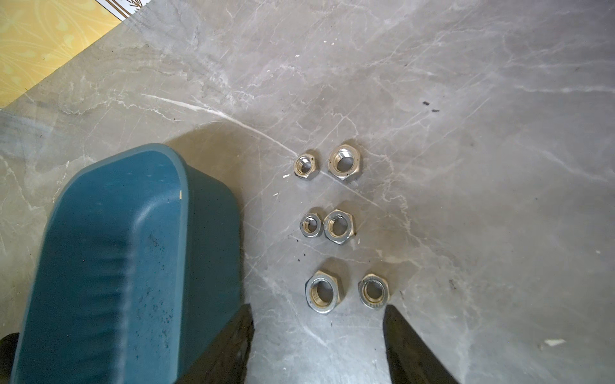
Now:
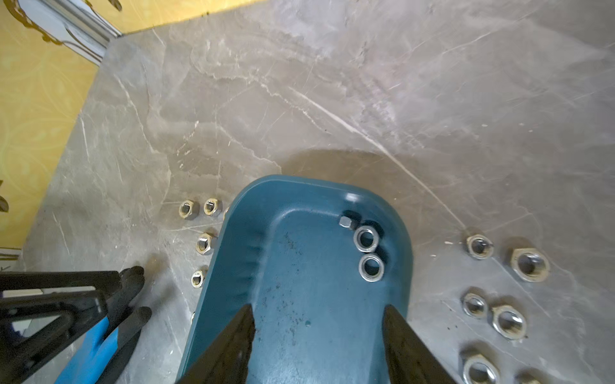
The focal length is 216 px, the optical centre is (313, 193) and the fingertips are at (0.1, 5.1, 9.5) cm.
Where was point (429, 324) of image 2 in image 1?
[282, 264]
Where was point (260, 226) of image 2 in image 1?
[115, 235]
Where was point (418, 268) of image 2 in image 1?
[265, 213]
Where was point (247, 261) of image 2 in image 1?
[99, 275]
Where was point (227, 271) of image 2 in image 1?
[62, 292]
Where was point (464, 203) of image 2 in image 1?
[293, 132]
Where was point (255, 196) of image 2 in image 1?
[81, 201]
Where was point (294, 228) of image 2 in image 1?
[157, 225]
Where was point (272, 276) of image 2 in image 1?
[142, 284]
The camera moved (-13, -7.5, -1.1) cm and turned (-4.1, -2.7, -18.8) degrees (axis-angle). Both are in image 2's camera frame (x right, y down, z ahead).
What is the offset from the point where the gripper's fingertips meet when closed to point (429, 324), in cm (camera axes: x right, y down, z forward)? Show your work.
In image 1: (282, 264)
Lens distortion: small
Corrected for the turn = (282, 264) rotated by (4.1, 2.7, 18.8) degrees = (274, 235)
Shift in x = 274 - 429 = -155 px
Pixels from centre = 274 - 313 = -39 px
Depth = (focal length × move right - pixels from centre × move ahead) / shift = (216 × (-13) - (-39) × (-1.1)) / (-155) = (-2808 - 42.9) / (-155) = -2850.9 / (-155) = 18.4 cm
Right of the camera ≈ 9.8 cm
Down from the camera ≈ 10.4 cm
Offset = (right, down, depth) - fingertips = (9.8, 10.4, 18.4) - (0.1, 5.1, 9.5) = (9.7, 5.3, 8.9) cm
Between the fingers? no
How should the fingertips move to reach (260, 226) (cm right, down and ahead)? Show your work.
In image 1: (115, 235)
Lens distortion: small
Corrected for the turn = (115, 235) rotated by (4.1, 2.7, 18.8) degrees = (133, 157)
Shift in x = 133 - 260 = -127 px
Pixels from centre = 133 - 313 = -180 px
Depth = (focal length × move right - pixels from centre × move ahead) / shift = (216 × (-13) - (-180) × (-1.1)) / (-127) = (-2808 - 198) / (-127) = -3006 / (-127) = 23.7 cm
Right of the camera ≈ -5.9 cm
Down from the camera ≈ 3.4 cm
Offset = (right, down, depth) - fingertips = (-5.9, 3.4, 23.7) - (0.1, 5.1, 9.5) = (-6.0, -1.7, 14.2) cm
Between the fingers? no
